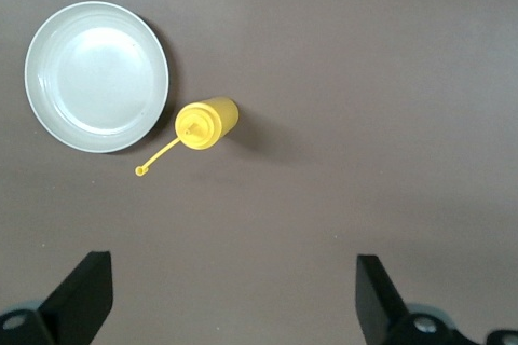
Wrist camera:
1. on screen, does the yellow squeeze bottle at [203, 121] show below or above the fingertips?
above
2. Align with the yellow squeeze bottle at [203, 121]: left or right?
left
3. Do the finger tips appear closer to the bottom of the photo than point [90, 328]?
no
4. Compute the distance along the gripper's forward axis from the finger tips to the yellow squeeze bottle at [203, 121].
approximately 10 in
